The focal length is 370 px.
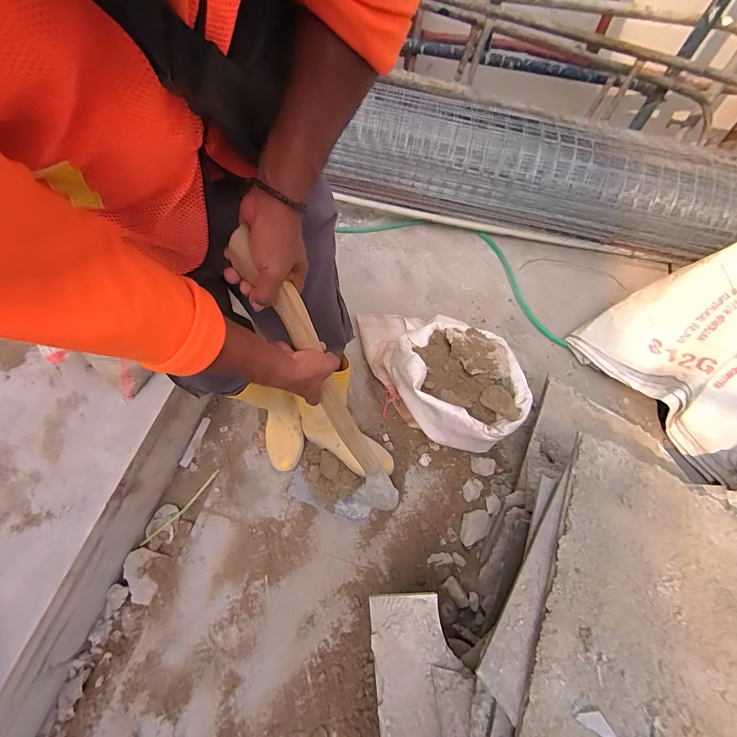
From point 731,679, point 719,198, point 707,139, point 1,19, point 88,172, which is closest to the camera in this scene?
point 1,19

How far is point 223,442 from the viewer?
1044 millimetres

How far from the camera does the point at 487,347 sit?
3.313 feet

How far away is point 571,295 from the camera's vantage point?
4.227ft

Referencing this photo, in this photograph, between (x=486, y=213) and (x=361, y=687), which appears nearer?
(x=361, y=687)

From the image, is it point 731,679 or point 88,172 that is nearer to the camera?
point 88,172

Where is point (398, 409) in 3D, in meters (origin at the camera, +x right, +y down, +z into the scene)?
(0.086, 0.119, 1.076)

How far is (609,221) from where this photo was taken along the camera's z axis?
1158mm

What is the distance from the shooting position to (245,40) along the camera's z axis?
275mm

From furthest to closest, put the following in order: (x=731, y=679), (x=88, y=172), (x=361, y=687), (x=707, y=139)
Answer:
(x=707, y=139)
(x=361, y=687)
(x=731, y=679)
(x=88, y=172)

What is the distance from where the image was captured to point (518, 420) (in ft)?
3.082

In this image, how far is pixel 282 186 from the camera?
1.168 ft

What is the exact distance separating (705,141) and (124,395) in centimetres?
193.3

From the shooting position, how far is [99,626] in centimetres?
86.7

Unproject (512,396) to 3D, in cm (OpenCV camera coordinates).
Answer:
(36.5, 7.2, 95.0)

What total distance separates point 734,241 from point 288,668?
63.10 inches

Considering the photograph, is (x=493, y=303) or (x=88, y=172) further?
(x=493, y=303)

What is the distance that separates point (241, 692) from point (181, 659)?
0.157 m

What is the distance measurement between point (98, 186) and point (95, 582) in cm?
90.6

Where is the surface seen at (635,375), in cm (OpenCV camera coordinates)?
(76.7, 1.9, 107.5)

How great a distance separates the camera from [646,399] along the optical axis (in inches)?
43.81

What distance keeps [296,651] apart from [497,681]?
0.519 meters

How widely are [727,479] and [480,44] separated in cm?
141.2
